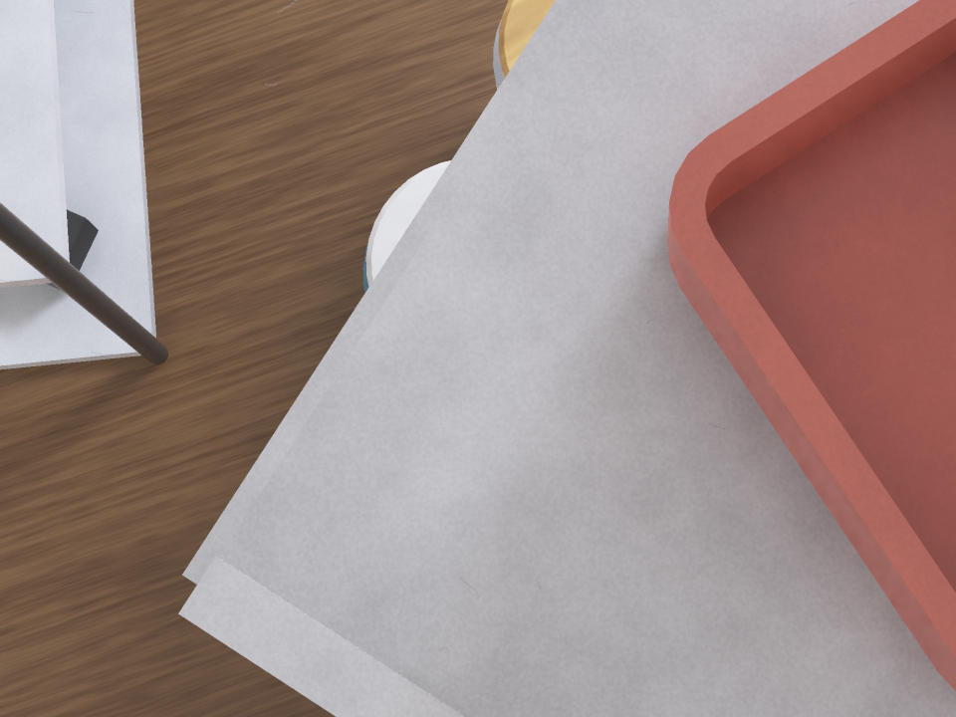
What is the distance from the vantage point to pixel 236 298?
933 millimetres

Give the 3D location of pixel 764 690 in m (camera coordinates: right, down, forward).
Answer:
(0.052, 0.060, 0.437)

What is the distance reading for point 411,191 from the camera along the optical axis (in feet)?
2.61

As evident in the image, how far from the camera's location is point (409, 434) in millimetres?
449

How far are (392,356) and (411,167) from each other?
19.31 inches

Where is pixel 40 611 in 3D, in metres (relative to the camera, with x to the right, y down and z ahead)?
(-0.166, 0.096, 0.917)

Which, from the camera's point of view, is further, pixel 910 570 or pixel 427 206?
pixel 427 206

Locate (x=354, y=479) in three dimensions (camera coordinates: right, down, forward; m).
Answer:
(-0.023, 0.022, 0.448)

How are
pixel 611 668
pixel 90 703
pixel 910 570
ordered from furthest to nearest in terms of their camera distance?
pixel 90 703, pixel 611 668, pixel 910 570

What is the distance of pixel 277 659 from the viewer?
1.454 feet

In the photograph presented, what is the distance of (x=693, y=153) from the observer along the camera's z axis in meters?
0.42

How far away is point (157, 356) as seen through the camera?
917mm

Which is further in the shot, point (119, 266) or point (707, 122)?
point (119, 266)

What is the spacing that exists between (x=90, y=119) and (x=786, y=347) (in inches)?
22.46

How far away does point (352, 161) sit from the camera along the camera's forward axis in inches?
36.94

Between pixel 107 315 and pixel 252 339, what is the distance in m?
0.11

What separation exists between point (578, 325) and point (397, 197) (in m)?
0.35

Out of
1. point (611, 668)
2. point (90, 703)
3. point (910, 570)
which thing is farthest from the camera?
point (90, 703)

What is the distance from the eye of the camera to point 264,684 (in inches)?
35.72

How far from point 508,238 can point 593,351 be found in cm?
2.7

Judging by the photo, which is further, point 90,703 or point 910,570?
point 90,703

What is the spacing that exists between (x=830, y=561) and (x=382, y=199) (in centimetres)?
51.5

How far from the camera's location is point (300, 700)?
0.91 metres
